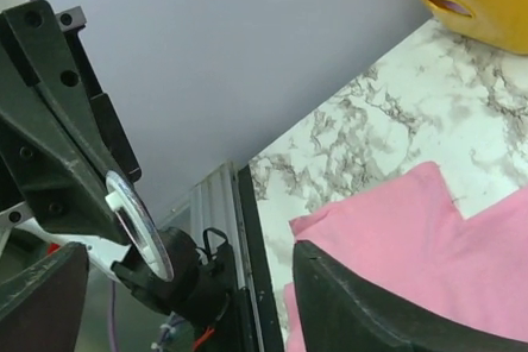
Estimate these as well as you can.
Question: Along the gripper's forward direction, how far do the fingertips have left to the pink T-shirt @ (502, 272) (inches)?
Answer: 4.0 inches.

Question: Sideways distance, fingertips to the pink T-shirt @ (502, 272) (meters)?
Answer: Right: 0.239 meters.

